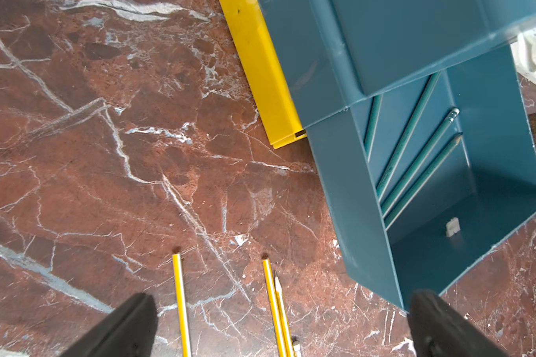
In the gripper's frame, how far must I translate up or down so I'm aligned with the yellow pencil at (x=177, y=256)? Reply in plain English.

For the arm to point straight at the yellow pencil at (x=177, y=256), its up/down shift in the gripper frame is 0.095 metres down.

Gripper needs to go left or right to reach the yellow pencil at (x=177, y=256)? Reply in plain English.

From the hand's current position, the yellow pencil at (x=177, y=256) is to the left.

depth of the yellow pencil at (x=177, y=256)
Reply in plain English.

From the lens, the yellow pencil at (x=177, y=256) is about 0.238 metres away.

